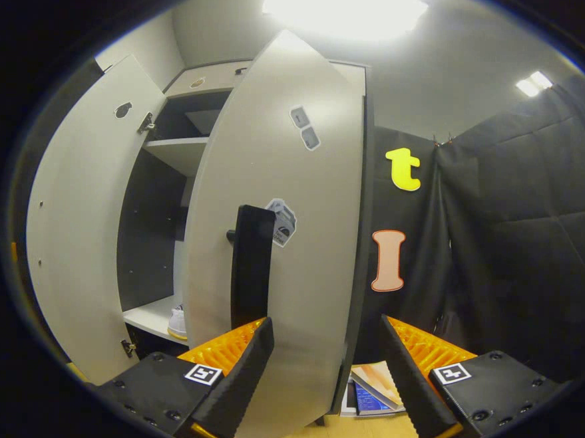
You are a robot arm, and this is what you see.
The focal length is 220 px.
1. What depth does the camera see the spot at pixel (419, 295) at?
79.5 cm
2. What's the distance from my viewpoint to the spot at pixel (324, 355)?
26.7 cm
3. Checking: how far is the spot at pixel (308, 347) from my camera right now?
26.7 cm
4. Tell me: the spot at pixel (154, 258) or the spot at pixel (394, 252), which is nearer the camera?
the spot at pixel (154, 258)
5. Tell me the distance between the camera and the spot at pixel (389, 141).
98.6 cm
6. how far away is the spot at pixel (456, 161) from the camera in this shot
80.8 cm
